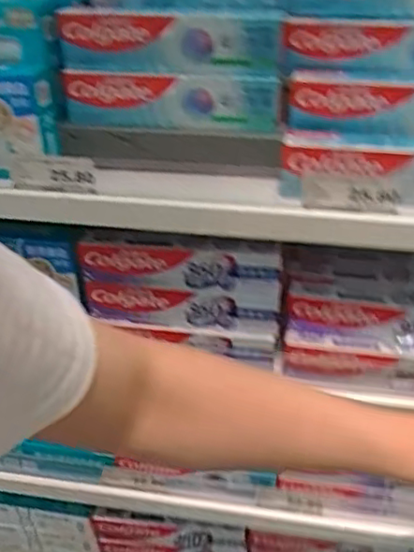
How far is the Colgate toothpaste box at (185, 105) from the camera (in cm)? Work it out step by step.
Edge pixels: (64, 95), (280, 104)
Real size ~ 23.1 cm
Size in pixels = sqrt((280 - 64)**2 + (104 - 95)**2) = 216 px
Focal length ~ 610 px
Distance = focal length * real size / size in pixels = 610 * 23.1 / 216 = 65.2 cm
